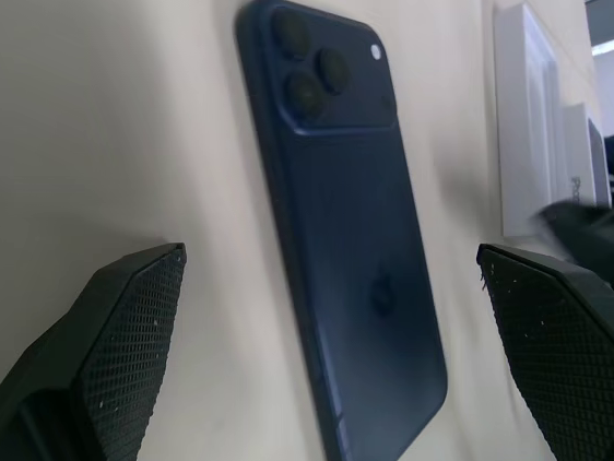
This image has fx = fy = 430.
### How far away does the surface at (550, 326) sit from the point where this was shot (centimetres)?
7.6 cm

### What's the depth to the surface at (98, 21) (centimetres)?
9.1 cm

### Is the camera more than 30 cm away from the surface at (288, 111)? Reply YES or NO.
NO

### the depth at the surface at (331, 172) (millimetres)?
140 mm

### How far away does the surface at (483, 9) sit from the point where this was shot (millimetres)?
292 mm

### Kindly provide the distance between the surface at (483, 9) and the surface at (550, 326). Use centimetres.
28.5 cm

